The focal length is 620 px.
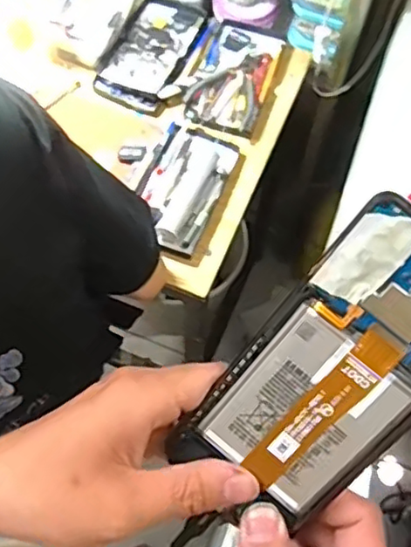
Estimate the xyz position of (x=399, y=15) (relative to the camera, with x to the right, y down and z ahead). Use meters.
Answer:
(0.278, -0.370, 0.917)

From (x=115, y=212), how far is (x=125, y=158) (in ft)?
0.703

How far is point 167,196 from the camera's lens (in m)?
0.850

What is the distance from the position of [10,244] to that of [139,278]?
6.73 inches

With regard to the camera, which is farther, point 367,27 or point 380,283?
point 367,27

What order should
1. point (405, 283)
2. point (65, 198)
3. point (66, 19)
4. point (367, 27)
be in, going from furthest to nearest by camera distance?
point (367, 27)
point (66, 19)
point (65, 198)
point (405, 283)

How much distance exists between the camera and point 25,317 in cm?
68.4

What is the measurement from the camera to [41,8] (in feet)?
3.174

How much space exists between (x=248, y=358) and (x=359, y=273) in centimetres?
6.1

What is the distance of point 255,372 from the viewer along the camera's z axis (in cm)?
26.8

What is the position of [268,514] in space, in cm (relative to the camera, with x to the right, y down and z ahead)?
(2.9, 11.1, 27.7)

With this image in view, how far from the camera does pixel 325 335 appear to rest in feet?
0.836

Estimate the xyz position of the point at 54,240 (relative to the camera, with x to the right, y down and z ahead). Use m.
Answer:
(-0.163, -0.035, 0.666)

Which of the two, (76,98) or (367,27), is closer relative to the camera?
(76,98)

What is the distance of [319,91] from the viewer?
40.23 inches

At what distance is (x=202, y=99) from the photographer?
922 mm

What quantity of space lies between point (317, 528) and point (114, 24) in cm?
81.3

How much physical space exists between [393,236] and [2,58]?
867 mm

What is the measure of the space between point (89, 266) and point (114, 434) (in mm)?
457

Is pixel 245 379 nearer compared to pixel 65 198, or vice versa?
pixel 245 379

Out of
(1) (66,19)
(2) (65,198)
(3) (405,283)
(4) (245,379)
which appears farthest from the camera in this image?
(1) (66,19)

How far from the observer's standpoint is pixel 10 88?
0.642 m

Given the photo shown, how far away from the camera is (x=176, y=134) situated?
0.901 meters
